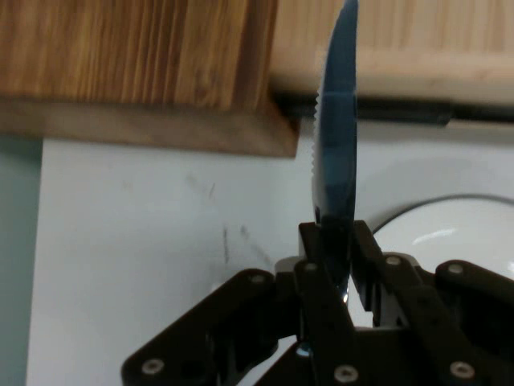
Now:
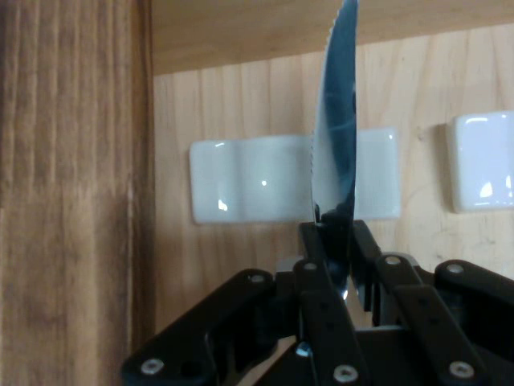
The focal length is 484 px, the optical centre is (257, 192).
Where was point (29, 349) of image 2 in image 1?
out of view
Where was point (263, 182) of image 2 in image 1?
out of view
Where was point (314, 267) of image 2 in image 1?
on the gripper
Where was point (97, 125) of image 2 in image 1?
out of view
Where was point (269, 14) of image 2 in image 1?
out of view
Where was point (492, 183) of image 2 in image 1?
out of view
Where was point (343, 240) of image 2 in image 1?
moved
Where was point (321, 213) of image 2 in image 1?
moved
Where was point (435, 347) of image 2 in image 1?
on the gripper
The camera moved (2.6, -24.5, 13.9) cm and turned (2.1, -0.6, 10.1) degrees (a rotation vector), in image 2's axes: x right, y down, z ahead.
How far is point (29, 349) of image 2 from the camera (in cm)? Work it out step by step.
Same point in image 1: out of view, so can't triangulate
Depth by eye ≈ 15.5 cm
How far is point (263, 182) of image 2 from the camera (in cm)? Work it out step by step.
Same point in image 1: out of view, so can't triangulate
Depth by eye ≈ 23.7 cm
